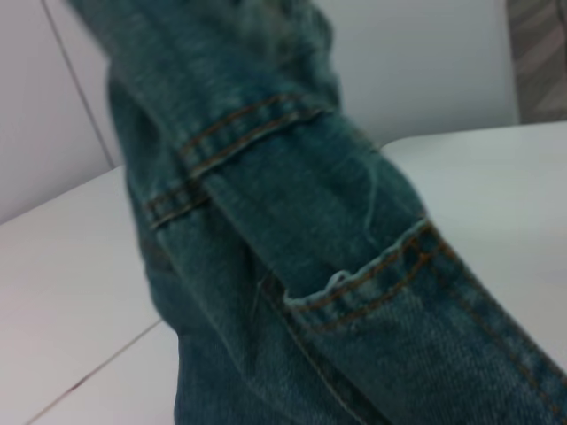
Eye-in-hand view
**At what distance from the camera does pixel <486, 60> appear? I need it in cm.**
Pixel <486, 60> sits about 62.2 cm away.

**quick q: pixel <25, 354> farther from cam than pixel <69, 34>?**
No

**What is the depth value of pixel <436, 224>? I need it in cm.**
Roughly 43.5 cm.

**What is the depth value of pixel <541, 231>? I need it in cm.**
It's about 37.5 cm away.

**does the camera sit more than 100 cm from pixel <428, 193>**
No

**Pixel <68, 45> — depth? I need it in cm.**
Depth: 103.2 cm.

